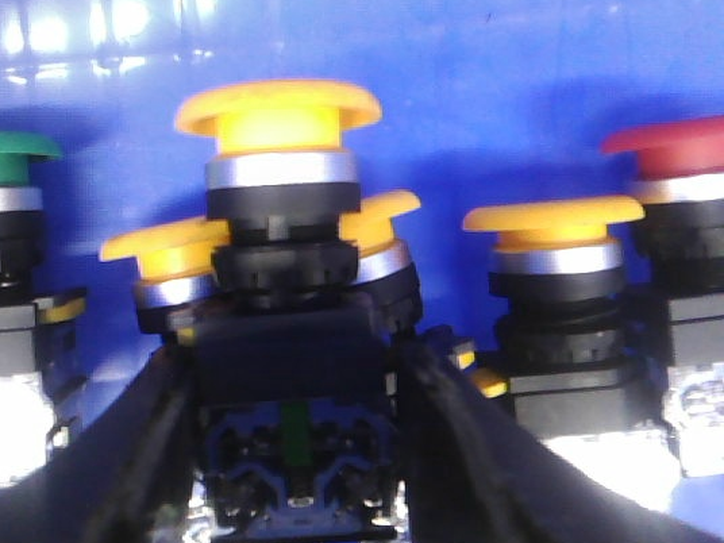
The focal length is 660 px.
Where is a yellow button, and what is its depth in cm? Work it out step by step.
Pixel: (266, 115)
Endpoints: (176, 121), (379, 110)
Size in pixels = √((379 − 176)² + (121 − 110)²) = 203 px
Actual size ≈ 3.9 cm
Distance from the camera = focal length × actual size / size in pixels = 660 × 3.9 / 203 = 12.7 cm
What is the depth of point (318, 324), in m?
0.11
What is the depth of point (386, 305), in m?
0.14
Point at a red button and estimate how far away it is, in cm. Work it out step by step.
Pixel: (680, 149)
Endpoints: (661, 124), (668, 177)
Size in pixels = √((668 − 661)² + (177 − 124)²) = 53 px
Actual size ≈ 1.2 cm
Distance from the camera = focal length × actual size / size in pixels = 660 × 1.2 / 53 = 14.9 cm
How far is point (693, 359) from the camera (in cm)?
14.7
